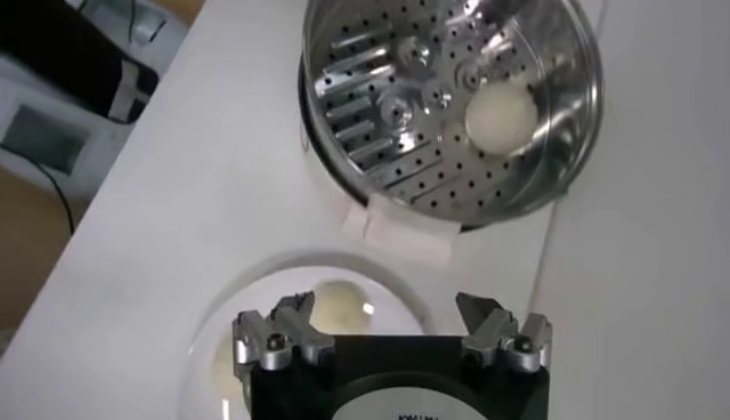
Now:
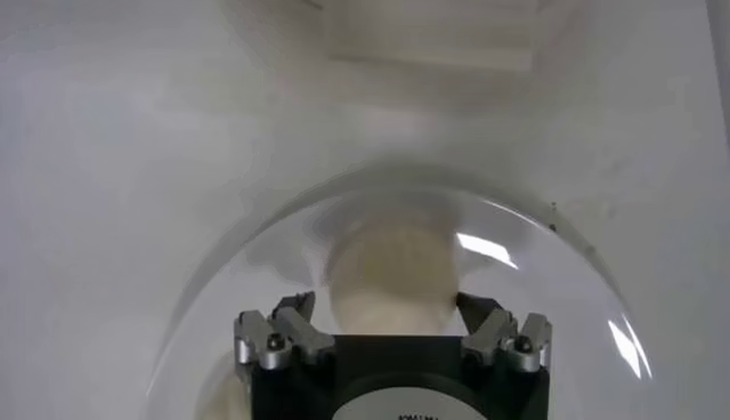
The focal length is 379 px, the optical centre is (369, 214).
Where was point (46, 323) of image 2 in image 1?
[154, 273]
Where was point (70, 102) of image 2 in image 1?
[205, 163]
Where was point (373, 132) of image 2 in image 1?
[351, 236]
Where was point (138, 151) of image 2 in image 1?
[230, 202]
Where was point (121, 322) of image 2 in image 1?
[190, 286]
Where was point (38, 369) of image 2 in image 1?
[143, 294]
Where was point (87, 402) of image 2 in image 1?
[160, 320]
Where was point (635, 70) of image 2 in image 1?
[497, 253]
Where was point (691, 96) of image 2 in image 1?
[519, 277]
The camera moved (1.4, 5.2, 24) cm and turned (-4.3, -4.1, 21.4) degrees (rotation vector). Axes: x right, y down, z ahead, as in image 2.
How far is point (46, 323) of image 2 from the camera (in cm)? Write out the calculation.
In image 1: (154, 273)
Lens distortion: small
With the camera's turn undone = (154, 273) rotated by (4.3, 4.1, -21.4) degrees = (220, 309)
Shift in x = 220 - 46 = 174 px
Pixels from centre = 220 - 369 = -149 px
Depth = (focal length * move right - pixels from centre * move ahead) / shift = (379 * 1.4 - (-149) * 24) / 174 = (530.6 - (-3576)) / 174 = 4106.6 / 174 = 23.6 cm
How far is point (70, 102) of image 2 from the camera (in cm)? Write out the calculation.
In image 1: (205, 163)
Lens distortion: small
With the camera's turn undone = (205, 163) rotated by (4.3, 4.1, -21.4) degrees = (223, 194)
Shift in x = 223 - 70 = 153 px
Pixels from centre = 223 - 369 = -146 px
Depth = (focal length * move right - pixels from centre * move ahead) / shift = (379 * 1.4 - (-146) * 24) / 153 = (530.6 - (-3504)) / 153 = 4034.6 / 153 = 26.4 cm
